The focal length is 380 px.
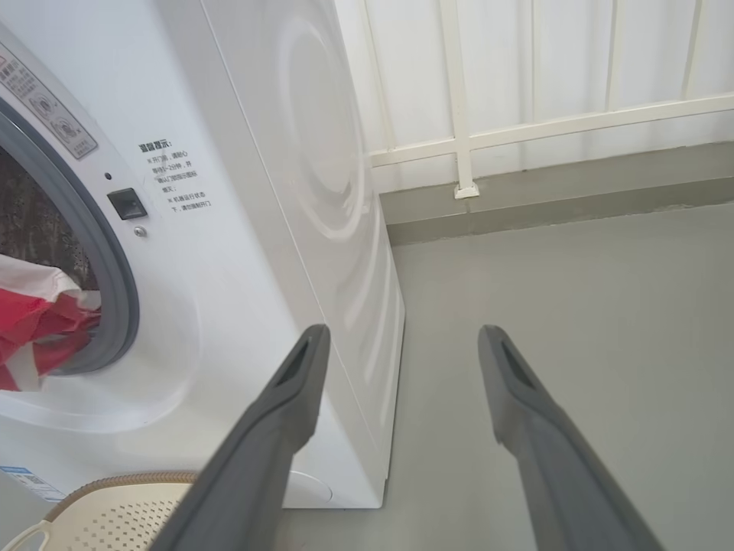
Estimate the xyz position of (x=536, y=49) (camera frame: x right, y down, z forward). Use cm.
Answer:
(40.7, -54.3, 86.2)

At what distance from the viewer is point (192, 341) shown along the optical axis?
1.115 feet

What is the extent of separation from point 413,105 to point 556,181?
0.440m

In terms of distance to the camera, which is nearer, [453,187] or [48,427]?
[48,427]

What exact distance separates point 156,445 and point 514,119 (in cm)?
103.3

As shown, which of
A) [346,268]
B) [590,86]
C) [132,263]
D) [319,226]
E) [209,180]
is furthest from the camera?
[590,86]

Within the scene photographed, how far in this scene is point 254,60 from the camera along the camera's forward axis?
0.931 feet

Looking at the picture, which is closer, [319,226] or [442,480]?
[319,226]

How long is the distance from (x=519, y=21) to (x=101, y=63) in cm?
95.0

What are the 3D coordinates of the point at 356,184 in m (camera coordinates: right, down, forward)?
(-0.013, -0.128, 0.526)

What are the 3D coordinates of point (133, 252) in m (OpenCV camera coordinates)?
(-0.185, -0.019, 0.308)

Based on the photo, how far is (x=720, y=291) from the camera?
1.998 ft

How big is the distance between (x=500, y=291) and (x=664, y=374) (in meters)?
0.323

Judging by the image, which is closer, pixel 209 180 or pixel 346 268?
pixel 209 180

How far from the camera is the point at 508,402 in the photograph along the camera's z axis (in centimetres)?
7.8

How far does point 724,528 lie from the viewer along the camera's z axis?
1.172 feet

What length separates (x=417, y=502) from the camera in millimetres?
481

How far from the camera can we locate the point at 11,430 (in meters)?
0.475

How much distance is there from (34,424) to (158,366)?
0.218m

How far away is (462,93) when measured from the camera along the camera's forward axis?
90.2 cm

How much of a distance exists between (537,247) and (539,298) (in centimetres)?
18.6

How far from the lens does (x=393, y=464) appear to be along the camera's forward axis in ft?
1.748

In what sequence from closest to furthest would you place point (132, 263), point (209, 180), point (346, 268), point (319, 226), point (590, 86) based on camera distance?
point (209, 180), point (132, 263), point (319, 226), point (346, 268), point (590, 86)
